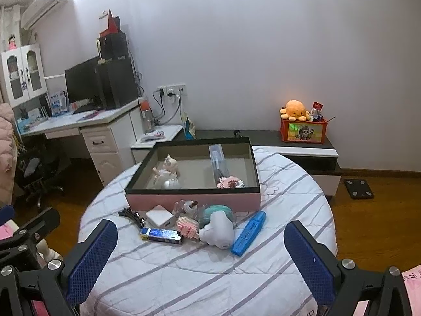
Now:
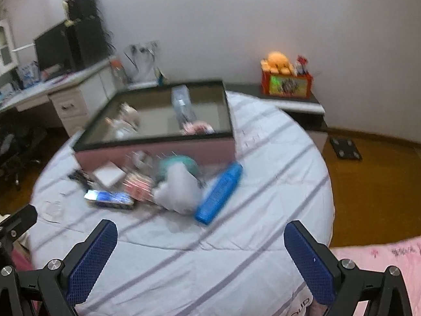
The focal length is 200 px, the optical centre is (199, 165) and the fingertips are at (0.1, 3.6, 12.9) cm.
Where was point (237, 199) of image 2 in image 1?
[262, 237]
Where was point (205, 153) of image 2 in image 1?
[237, 203]
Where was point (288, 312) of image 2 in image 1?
out of view
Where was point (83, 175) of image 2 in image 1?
[133, 213]
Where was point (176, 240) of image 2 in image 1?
[216, 267]
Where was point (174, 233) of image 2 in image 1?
[214, 262]
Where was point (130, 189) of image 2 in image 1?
[182, 229]
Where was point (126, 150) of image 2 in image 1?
[173, 197]
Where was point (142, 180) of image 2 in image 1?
[189, 222]
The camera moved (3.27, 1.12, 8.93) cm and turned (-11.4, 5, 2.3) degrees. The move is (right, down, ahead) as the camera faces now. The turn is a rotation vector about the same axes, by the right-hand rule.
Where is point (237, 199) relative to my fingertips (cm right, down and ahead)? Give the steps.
Match in image 1: (262, 237)
Lens distortion: small
Without the rotation = (262, 237) rotated by (11.4, -5, -2.3) degrees = (243, 191)
Shift in y = 191 - 199 = -8 px, too small to triangulate
Estimated depth ≈ 25.6 cm
Right of the camera = (x - centre x) × depth / focal length = (237 - 199) × 25.6 / 200 = 4.9 cm
Down from the camera = (y - centre y) × depth / focal length = (199 - 165) × 25.6 / 200 = 4.4 cm
From the fingertips = (right, down, depth) - fingertips = (4.9, 4.4, 25.6) - (0.1, 3.6, 12.9) = (4.8, 0.8, 12.7) cm
Is that point where the fingertips would close? no
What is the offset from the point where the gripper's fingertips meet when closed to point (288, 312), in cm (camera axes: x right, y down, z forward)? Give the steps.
Match in image 1: out of view, so can't triangulate
Estimated depth ≈ 14.6 cm
Right of the camera ≈ 9.0 cm
Down from the camera ≈ 14.8 cm
From the fingertips = (right, down, depth) - fingertips = (9.0, 14.8, 14.6) - (0.1, 3.6, 12.9) = (8.9, 11.2, 1.7) cm
Is that point where the fingertips would close? no
